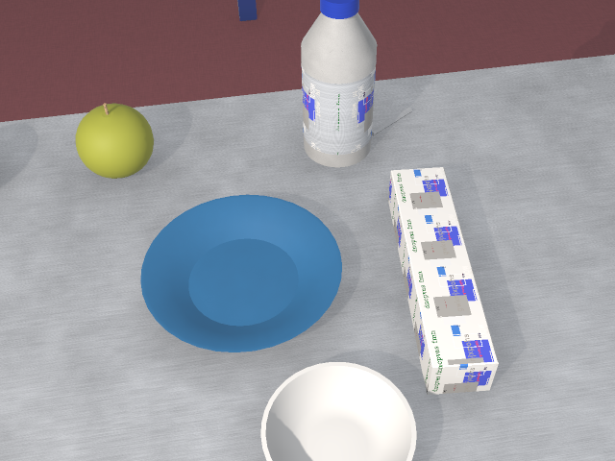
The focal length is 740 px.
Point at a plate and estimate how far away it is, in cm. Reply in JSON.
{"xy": [241, 273], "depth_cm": 56.4}
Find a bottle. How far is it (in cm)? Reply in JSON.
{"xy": [338, 84], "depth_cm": 57.9}
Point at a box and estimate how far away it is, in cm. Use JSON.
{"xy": [440, 284], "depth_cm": 51.3}
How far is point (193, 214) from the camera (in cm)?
58.5
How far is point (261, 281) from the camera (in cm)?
55.8
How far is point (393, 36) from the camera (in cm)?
222.6
